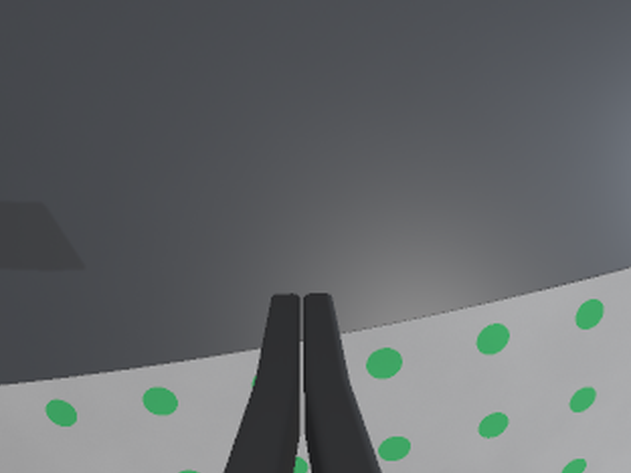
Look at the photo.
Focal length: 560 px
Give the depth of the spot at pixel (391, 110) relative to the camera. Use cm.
The depth is 13.3 cm.

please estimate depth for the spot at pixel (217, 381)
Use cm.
Maybe 15.3 cm.

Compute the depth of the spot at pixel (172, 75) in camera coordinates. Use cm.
I'd estimate 12.6 cm.

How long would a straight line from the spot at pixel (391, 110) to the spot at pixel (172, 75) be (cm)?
The distance is about 5.3 cm.

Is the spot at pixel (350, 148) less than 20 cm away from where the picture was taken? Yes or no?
yes

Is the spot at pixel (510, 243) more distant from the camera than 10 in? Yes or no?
no

